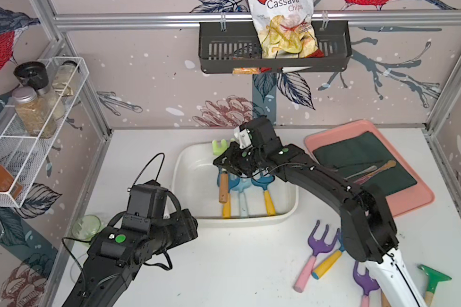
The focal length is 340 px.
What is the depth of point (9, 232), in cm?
81.0
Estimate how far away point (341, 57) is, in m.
0.93
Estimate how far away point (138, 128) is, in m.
1.26
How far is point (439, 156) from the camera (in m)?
1.20
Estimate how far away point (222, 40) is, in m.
0.96
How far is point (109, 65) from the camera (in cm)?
109.4
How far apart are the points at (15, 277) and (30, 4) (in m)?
0.69
